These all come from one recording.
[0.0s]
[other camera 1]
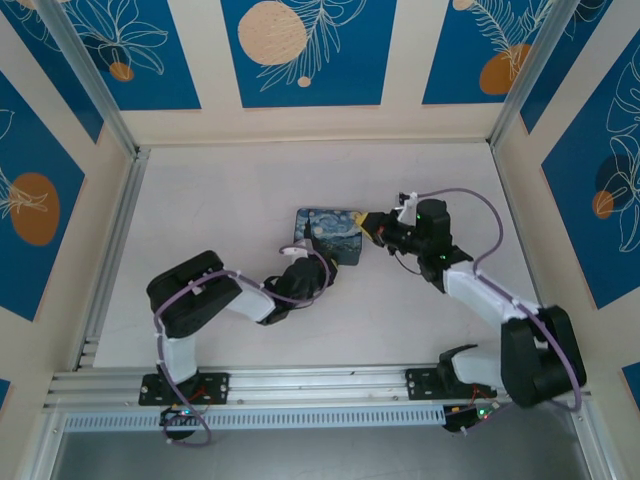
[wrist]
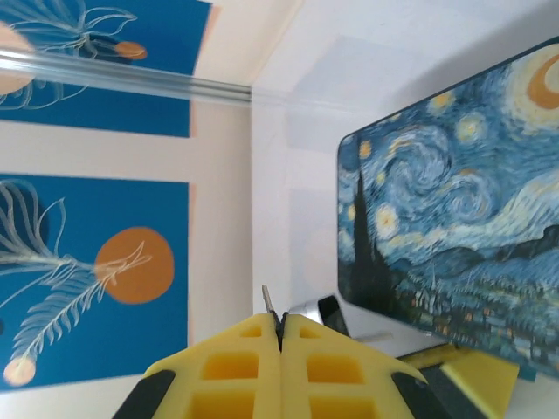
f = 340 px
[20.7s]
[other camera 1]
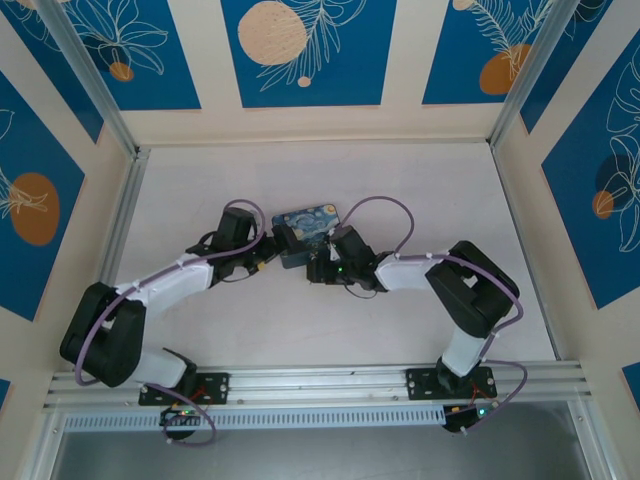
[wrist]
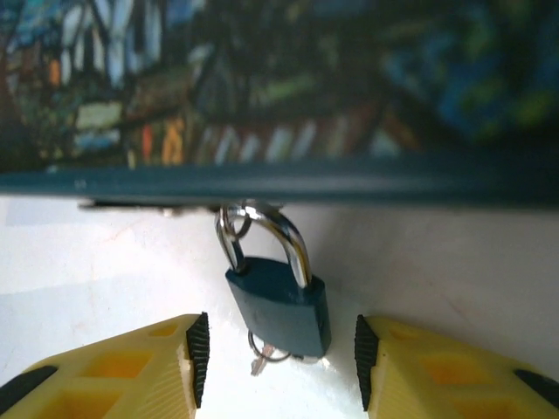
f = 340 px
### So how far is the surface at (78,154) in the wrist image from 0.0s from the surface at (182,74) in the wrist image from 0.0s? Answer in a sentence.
They're about 0.29 m apart.

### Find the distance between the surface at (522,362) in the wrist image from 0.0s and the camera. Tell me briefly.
Roughly 0.14 m from the viewpoint.

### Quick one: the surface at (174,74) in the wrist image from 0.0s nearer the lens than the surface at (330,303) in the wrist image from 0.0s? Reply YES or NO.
NO

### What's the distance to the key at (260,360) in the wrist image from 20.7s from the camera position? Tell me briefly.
Somewhere near 0.11 m.

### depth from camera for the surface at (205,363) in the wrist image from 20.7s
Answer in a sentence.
It's roughly 0.09 m from the lens.

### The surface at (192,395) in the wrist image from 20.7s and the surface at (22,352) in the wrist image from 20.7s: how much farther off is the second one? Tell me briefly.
Close to 0.14 m.

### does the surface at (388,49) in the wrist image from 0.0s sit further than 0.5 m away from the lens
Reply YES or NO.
NO

